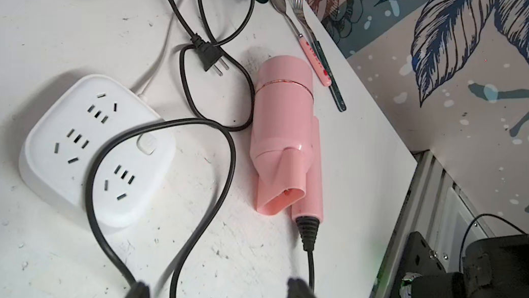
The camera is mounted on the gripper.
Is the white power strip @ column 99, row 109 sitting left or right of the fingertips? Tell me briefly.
Left.

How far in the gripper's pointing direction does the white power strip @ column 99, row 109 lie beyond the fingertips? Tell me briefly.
Roughly 6.8 inches.

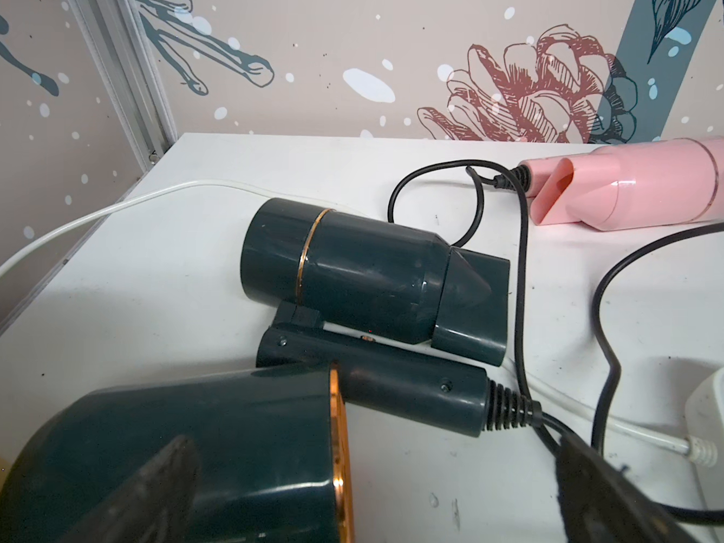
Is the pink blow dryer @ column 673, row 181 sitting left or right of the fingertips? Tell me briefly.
Right.

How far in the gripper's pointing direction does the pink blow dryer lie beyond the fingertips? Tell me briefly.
Roughly 8.0 inches.

